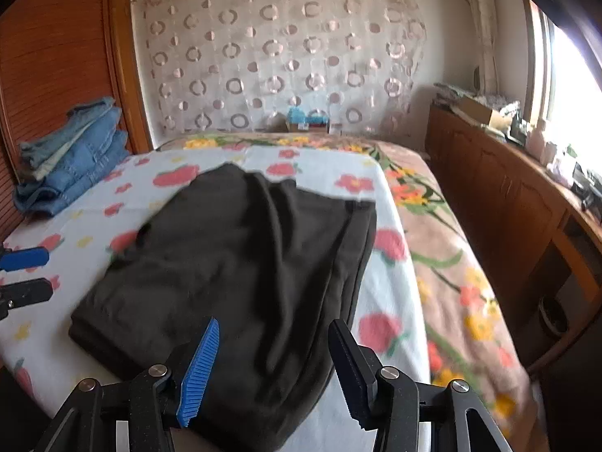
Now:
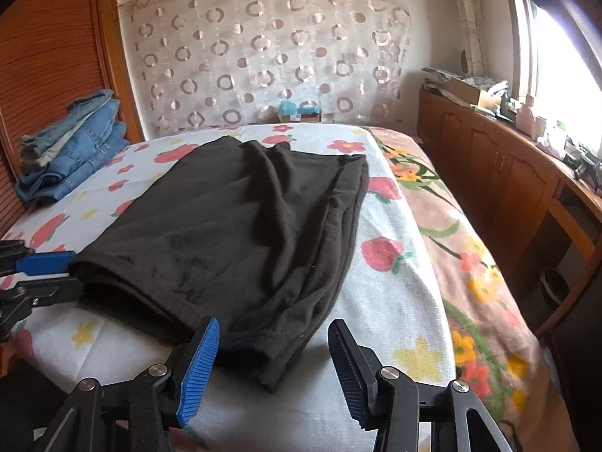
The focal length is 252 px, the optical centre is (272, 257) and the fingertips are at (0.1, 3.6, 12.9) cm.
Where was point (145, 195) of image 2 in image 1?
[141, 231]
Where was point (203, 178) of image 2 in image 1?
[203, 216]
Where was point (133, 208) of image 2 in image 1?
[128, 247]
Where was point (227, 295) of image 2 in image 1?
[221, 372]
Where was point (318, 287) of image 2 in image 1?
[313, 382]
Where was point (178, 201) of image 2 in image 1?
[176, 240]
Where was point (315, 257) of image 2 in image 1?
[312, 343]
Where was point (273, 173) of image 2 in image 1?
[276, 220]
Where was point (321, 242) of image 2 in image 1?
[319, 324]
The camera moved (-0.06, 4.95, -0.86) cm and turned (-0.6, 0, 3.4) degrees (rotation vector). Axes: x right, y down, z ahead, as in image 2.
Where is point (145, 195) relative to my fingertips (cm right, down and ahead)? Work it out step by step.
Match in image 1: (141, 231)
Lens distortion: too large to triangulate
Depth ≈ 23.0 cm
Right of the camera ≈ -13.1 cm
Down from the camera ≈ -6.4 cm
Offset = (right, down, depth) − fingertips = (-13.1, -6.4, 23.0) − (0.1, 3.6, 12.9) = (-13.2, -10.0, 10.1) cm
If I closed now, would that point be between the fingertips? no
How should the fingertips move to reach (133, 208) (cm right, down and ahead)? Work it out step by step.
Match in image 1: (128, 247)
Lens distortion: too large to triangulate
Depth ≈ 21.8 cm
Right of the camera ≈ -13.7 cm
Down from the camera ≈ -4.8 cm
Offset = (right, down, depth) − fingertips = (-13.7, -4.8, 21.8) − (0.1, 3.6, 12.9) = (-13.8, -8.4, 8.9) cm
If I closed now, would that point be between the fingertips? no
